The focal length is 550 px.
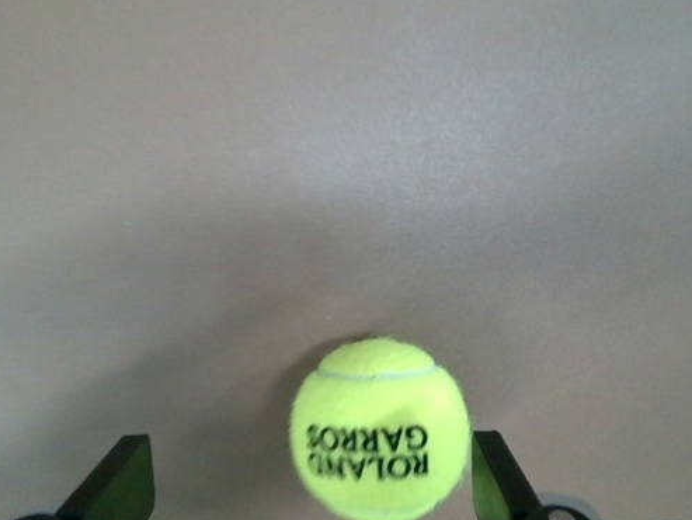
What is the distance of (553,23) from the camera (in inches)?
9.37

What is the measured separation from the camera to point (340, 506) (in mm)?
199

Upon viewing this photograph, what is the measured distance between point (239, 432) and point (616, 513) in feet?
0.610

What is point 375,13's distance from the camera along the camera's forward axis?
0.772 ft

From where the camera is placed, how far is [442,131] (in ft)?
0.792

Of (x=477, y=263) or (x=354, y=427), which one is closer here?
(x=354, y=427)

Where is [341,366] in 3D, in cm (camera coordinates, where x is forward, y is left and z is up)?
(21.3, 0.2, -4.1)

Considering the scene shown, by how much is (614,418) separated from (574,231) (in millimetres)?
92

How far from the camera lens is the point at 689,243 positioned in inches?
9.86

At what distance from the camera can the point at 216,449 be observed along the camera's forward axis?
9.97 inches

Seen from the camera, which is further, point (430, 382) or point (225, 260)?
point (225, 260)

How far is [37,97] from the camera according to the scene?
0.769ft

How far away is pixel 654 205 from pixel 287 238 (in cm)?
17.0

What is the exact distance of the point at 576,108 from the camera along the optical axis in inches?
9.53

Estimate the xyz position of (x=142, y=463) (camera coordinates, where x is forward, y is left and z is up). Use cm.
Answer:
(14.4, 5.4, -5.4)

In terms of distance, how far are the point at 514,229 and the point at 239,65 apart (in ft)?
0.470

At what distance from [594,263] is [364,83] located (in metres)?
0.134

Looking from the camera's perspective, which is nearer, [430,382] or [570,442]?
[430,382]

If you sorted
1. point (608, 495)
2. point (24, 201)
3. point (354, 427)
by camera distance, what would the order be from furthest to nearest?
point (608, 495) > point (24, 201) > point (354, 427)

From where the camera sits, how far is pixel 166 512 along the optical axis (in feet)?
0.839

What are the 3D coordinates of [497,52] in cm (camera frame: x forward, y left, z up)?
(23.8, -6.8, 9.2)

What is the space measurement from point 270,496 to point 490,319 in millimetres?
132

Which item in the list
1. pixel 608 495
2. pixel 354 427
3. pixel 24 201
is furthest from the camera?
pixel 608 495
